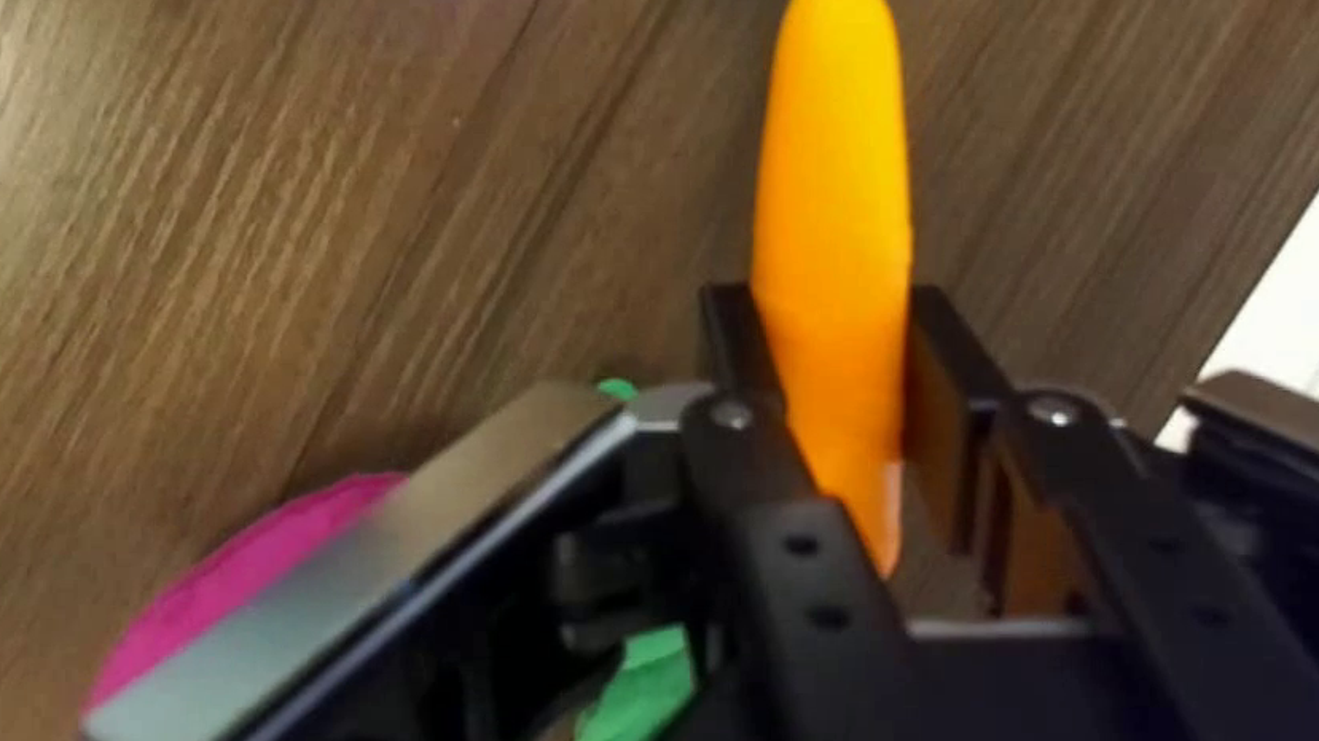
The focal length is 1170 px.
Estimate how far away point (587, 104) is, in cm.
22.1
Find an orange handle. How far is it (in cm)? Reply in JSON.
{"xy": [837, 188], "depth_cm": 16.1}
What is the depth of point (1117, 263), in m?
0.25
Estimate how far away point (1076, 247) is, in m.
0.25
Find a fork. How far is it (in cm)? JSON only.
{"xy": [833, 107], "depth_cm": 16.3}
